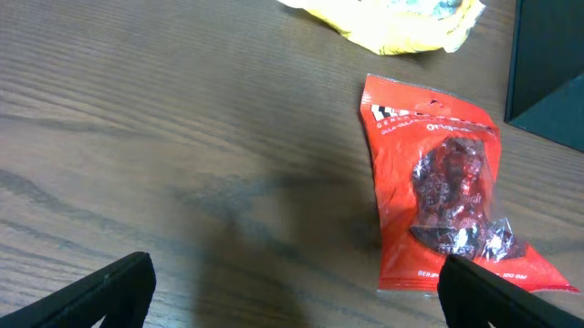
> Tell me if the gripper is on the right or left side of the yellow packet at (396,26) as shown in the photo.
Left
> In this view, is the red snack packet at (434,141) located to the left of the fingertips? Write 1 for yes and 0 for no.
0
> Within the camera frame, is the red snack packet at (434,141) situated up or down from the yellow packet at (396,26)?
Down
